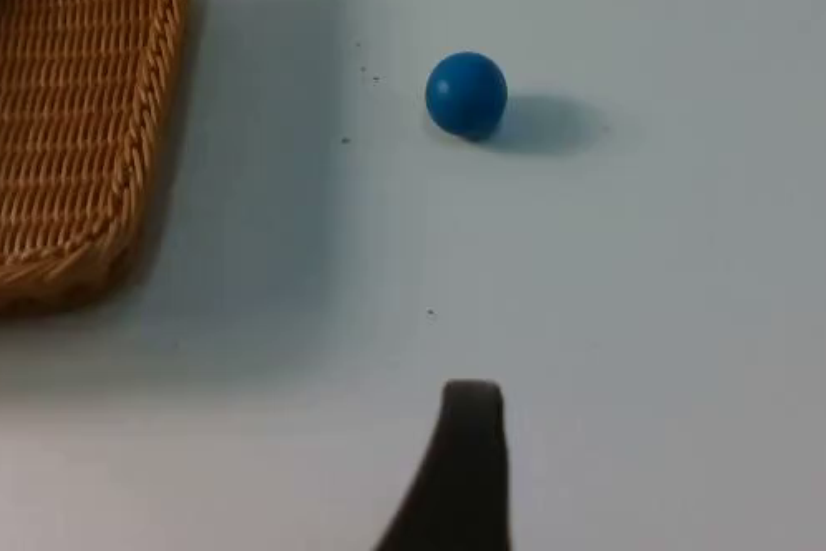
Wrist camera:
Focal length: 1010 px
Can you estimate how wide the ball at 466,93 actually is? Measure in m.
roughly 0.043 m
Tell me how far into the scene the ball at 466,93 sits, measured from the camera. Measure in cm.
Maybe 50.8 cm.
